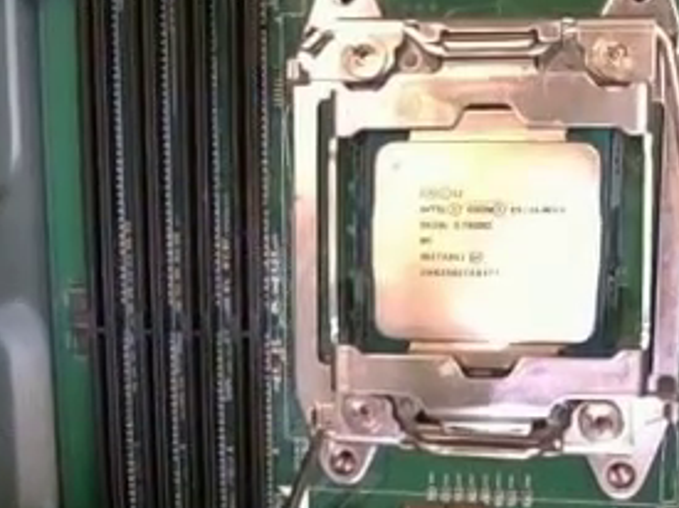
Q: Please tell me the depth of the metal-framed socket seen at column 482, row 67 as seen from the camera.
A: roughly 7.2in
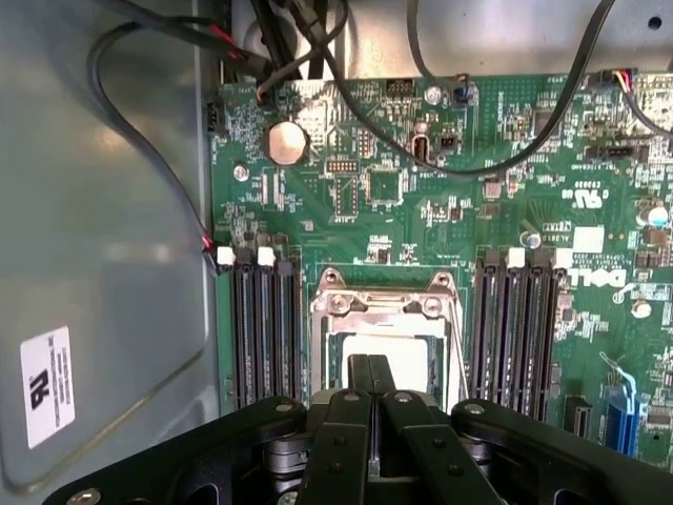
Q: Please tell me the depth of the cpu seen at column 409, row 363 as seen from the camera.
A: roughly 8.2in
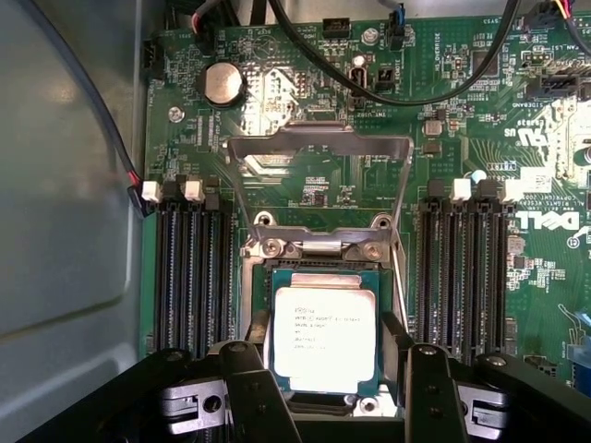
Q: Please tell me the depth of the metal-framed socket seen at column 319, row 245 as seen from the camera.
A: roughly 6.6in
